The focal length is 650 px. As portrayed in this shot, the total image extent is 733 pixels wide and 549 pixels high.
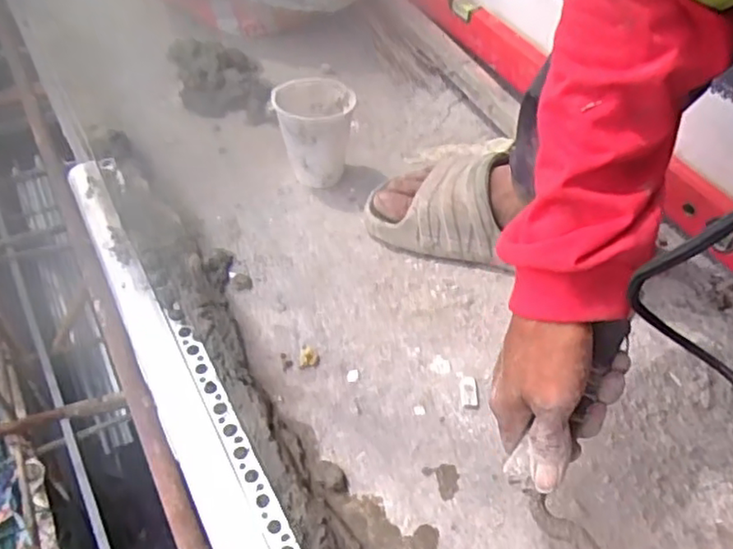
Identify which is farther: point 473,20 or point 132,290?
point 473,20

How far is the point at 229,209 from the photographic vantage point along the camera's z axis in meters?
0.649

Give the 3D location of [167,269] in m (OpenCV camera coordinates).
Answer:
(-0.172, -0.005, 0.573)

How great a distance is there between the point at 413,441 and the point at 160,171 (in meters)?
0.396

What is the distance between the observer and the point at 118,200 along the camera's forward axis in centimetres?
62.9

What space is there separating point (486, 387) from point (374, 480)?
0.385 ft

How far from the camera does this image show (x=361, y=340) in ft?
1.767

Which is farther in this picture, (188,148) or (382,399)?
(188,148)

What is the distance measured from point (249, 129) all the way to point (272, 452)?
42.1 centimetres

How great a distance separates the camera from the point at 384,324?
55.3 cm

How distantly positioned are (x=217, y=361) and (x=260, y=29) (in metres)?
0.528

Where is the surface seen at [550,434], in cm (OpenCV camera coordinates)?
(10.0, 8.7, 34.6)

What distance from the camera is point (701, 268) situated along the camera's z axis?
598 millimetres

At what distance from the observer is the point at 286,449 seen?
466mm

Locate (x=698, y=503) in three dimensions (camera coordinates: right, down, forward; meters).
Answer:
(0.237, 0.164, 0.446)

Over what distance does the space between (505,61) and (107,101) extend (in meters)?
0.479

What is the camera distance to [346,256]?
0.588m

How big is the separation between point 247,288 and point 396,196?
6.49 inches

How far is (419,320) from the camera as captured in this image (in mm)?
557

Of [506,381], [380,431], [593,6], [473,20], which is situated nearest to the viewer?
[593,6]

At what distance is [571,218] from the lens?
33.0cm

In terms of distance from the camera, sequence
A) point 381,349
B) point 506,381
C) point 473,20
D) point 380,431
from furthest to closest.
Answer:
point 473,20
point 381,349
point 380,431
point 506,381
